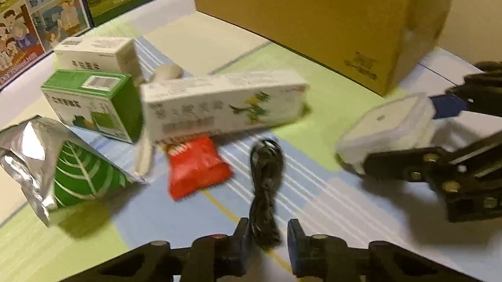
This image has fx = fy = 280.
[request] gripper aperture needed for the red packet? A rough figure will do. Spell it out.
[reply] Four centimetres.
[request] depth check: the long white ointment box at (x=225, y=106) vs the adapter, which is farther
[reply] The long white ointment box.
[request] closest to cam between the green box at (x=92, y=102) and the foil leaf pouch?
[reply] The foil leaf pouch.
